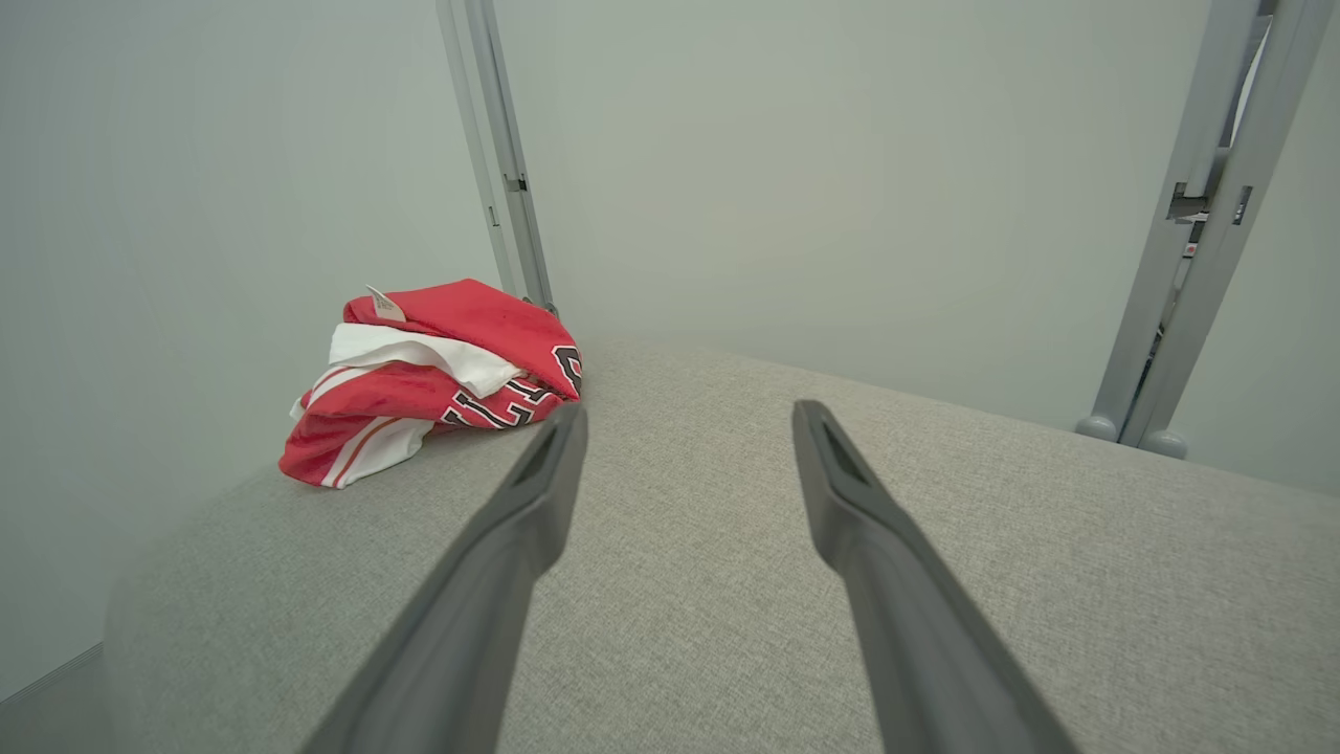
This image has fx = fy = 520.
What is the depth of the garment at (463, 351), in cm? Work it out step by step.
True size ≈ 23.0 cm
Opposite edges: (293, 410), (558, 320)
Size in pixels = √((558 − 293)² + (410 − 320)²) = 280 px
Distance = focal length × true size ÷ size in pixels = 520 × 23.0 ÷ 280 = 42.7 cm
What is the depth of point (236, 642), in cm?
28.0
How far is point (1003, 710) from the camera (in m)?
0.053
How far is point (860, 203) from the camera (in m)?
0.659
